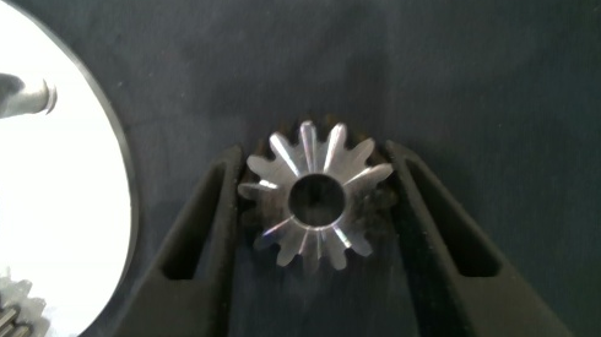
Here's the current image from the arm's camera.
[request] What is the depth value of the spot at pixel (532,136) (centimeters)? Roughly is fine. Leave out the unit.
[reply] 13
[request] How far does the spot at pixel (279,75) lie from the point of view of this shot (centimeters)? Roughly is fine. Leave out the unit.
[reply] 12
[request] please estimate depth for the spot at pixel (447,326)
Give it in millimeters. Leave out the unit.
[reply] 76
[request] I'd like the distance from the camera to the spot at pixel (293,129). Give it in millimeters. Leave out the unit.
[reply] 124
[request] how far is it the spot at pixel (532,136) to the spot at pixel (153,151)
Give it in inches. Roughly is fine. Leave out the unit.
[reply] 5
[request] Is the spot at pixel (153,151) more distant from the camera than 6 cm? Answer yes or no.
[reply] yes
